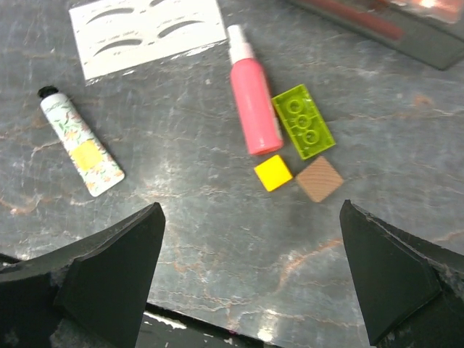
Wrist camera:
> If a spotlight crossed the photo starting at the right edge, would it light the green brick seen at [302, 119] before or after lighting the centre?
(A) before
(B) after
(A) before
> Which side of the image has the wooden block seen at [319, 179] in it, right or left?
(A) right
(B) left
(A) right
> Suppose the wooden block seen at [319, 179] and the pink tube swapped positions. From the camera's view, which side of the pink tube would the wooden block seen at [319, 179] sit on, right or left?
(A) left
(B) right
(A) left
